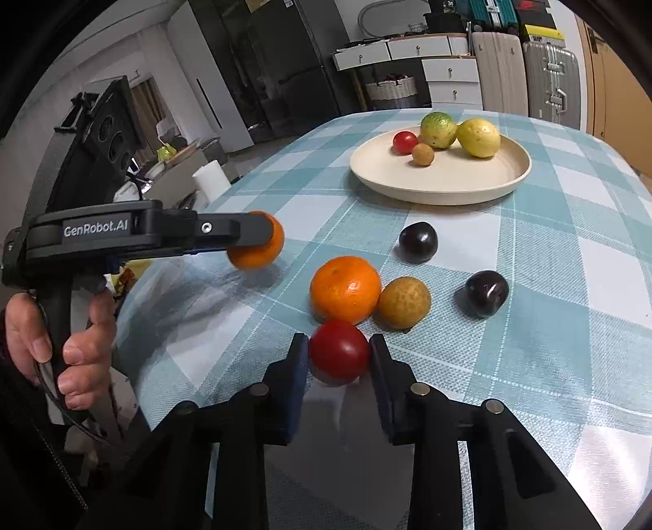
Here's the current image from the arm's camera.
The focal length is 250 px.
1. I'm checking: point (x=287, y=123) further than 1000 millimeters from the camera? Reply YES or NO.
YES
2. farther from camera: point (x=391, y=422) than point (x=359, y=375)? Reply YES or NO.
NO
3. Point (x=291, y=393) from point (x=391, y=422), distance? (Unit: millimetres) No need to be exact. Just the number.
35
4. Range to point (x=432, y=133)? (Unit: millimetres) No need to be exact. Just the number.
242
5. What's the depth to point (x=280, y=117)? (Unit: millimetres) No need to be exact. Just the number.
2048
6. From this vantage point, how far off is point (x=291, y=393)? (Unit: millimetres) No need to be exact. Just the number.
79
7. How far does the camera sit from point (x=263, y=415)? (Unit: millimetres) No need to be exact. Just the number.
70
